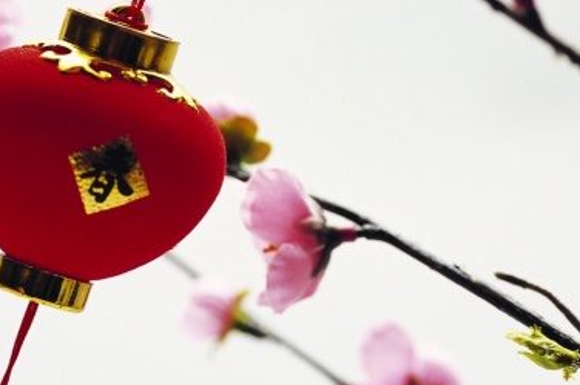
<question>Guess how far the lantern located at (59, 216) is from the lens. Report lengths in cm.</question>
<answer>26.6 cm</answer>
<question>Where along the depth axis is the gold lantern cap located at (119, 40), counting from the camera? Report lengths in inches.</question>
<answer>10.8 in</answer>
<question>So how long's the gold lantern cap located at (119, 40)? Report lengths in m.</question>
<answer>0.020 m</answer>
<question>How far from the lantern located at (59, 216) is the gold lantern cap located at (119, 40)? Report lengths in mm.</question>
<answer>32 mm</answer>
